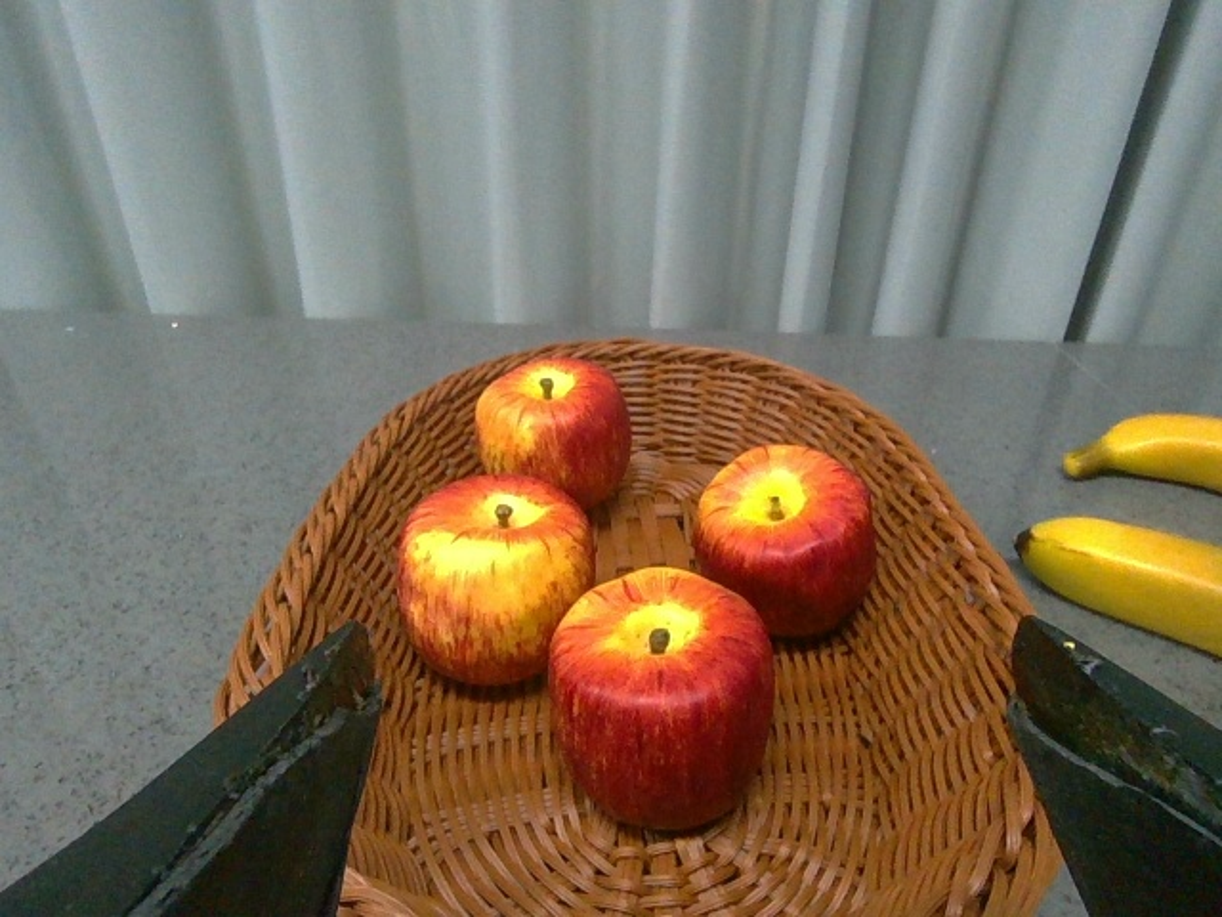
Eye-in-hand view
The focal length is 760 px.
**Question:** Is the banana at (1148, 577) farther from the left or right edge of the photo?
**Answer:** left

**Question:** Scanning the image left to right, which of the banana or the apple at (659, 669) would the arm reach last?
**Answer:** the banana

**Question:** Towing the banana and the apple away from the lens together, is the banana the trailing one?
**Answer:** no

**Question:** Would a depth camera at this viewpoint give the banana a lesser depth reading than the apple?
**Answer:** no

